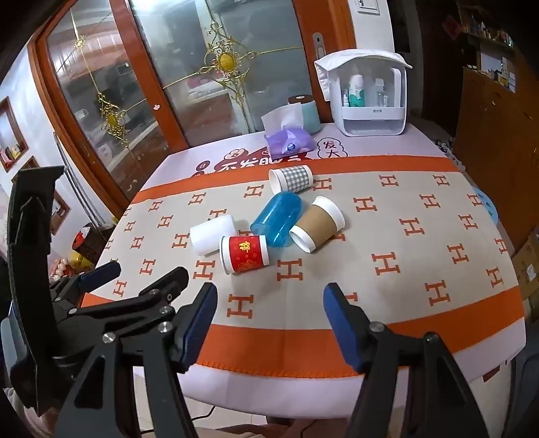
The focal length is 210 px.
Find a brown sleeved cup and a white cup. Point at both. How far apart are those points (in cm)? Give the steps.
Brown sleeved cup: at (322, 219), depth ≈ 34.2 cm
White cup: at (206, 235), depth ≈ 39.1 cm
Gap across the image ≈ 21.5 cm
Depth gap = 39.1 − 34.2 = 4.9 cm
Straight-line distance = √(gap across the image² + depth gap²) = √(21.5² + 4.9²) = 22.1 cm
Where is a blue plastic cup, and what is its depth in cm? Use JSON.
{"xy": [279, 215], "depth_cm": 37.3}
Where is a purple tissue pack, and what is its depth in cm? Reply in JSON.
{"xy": [292, 140], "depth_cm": 57.0}
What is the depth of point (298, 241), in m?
0.379
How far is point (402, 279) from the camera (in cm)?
29.4
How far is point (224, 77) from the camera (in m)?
0.634
